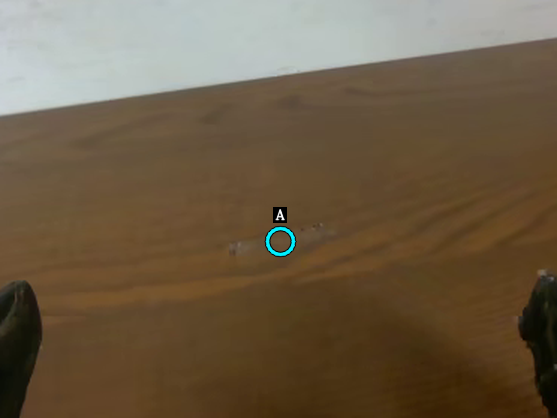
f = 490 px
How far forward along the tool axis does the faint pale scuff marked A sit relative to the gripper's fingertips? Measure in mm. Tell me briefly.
The faint pale scuff marked A: 231 mm.
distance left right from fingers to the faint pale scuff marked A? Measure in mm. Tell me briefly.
For the faint pale scuff marked A: 4 mm right.
